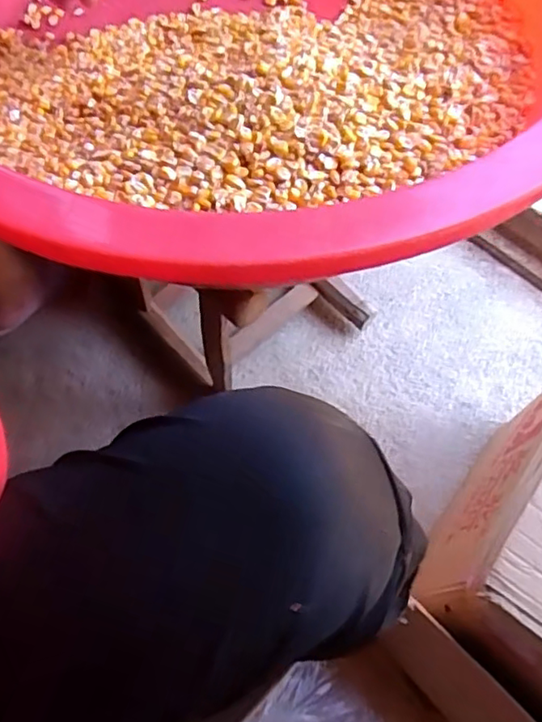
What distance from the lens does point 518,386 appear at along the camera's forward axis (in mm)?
830

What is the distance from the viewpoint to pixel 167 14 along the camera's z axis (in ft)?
1.853

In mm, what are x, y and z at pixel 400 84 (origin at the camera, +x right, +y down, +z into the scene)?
(95, -203, 456)

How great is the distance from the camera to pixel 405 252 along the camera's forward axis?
0.332 meters

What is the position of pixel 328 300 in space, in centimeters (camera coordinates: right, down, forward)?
(7.6, -8.0, 82.4)

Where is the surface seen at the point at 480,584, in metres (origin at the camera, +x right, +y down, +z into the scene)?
(0.150, 0.161, 0.429)

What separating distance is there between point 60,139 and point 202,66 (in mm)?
128

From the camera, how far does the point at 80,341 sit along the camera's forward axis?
2.710 ft

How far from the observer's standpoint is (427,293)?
0.891 metres

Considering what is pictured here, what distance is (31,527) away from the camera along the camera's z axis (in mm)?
301

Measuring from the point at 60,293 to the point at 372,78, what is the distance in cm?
53.3

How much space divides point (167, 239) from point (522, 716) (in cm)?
43.8

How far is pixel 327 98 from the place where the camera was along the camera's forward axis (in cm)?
42.4

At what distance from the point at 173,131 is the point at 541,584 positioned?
0.409m

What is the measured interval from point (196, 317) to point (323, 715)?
1.675ft

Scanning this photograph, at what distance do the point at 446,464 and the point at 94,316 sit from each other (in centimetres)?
51.1

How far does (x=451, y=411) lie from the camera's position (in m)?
0.814

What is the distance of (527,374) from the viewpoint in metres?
0.839
